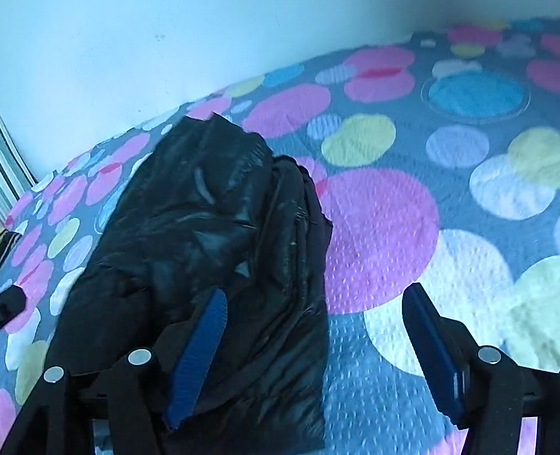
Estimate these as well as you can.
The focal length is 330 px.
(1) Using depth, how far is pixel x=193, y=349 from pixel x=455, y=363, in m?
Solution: 0.070
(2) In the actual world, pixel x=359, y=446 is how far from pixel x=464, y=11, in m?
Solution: 0.800
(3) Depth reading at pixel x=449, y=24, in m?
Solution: 0.550
